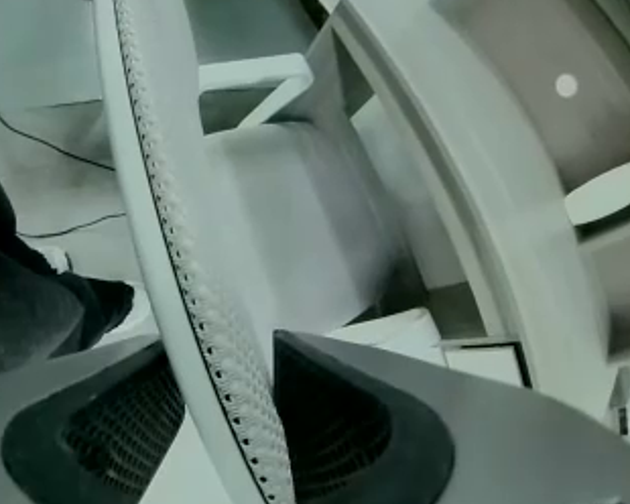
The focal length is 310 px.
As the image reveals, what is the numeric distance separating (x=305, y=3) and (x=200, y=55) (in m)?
0.60

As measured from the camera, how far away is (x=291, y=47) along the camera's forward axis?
91.9cm

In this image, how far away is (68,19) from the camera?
51.6 cm

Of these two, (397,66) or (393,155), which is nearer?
(397,66)

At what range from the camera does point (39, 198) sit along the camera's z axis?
0.62 metres

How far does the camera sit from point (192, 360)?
0.268 ft

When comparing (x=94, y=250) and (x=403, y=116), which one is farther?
(x=94, y=250)

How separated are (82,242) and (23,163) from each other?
0.30m

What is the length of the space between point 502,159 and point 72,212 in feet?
3.28

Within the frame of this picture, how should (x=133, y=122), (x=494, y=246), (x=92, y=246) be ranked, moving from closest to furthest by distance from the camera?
(x=133, y=122), (x=494, y=246), (x=92, y=246)

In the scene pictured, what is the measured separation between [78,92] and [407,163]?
908 millimetres

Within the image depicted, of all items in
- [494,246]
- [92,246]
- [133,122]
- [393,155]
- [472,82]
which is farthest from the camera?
[393,155]

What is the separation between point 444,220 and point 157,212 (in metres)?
0.47

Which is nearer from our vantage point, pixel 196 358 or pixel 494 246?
pixel 196 358

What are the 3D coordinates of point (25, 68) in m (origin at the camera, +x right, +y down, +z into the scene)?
(-0.704, -0.440, 0.447)

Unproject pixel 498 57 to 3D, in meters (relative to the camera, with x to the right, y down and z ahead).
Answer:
(0.474, -0.434, 0.634)

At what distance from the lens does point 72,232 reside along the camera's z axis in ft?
2.19

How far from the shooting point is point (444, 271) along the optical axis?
2.871 ft

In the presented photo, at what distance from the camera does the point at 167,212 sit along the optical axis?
0.276 ft

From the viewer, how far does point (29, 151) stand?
0.55 metres

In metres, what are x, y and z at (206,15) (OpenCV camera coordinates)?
(-0.328, -0.789, 0.785)

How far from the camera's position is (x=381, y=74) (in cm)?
45.7

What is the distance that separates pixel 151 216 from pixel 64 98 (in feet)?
2.48
